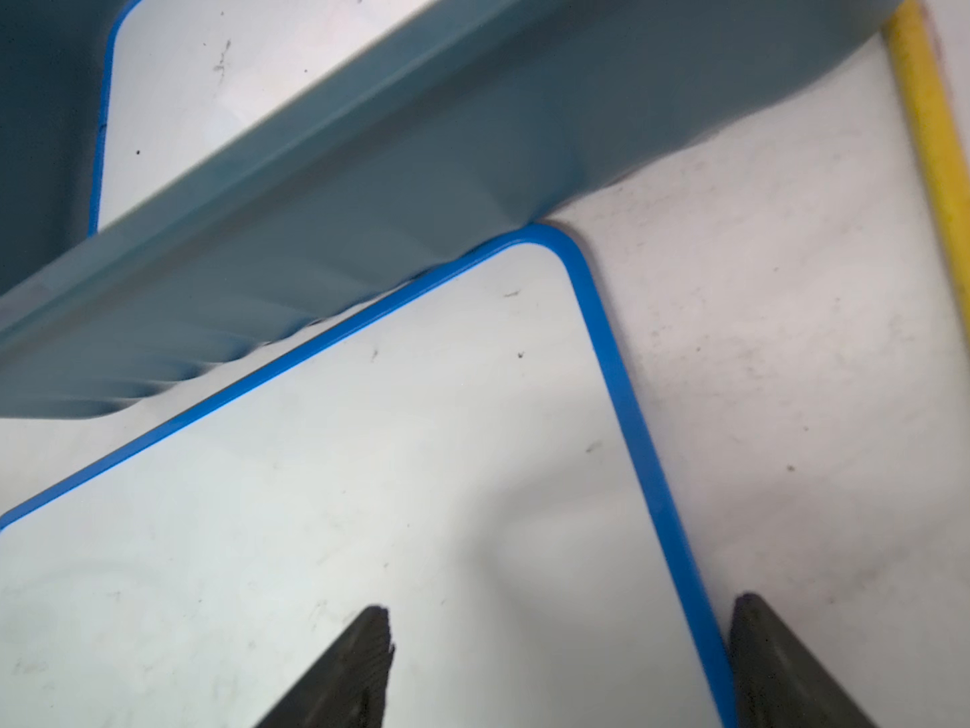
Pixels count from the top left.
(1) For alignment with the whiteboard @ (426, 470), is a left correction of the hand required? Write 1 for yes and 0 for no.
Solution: 1
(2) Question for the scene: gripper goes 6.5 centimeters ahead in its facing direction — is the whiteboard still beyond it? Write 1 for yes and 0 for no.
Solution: 0
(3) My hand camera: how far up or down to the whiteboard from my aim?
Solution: 0.8 centimeters up
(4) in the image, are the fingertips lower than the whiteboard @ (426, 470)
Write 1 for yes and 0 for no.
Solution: 1
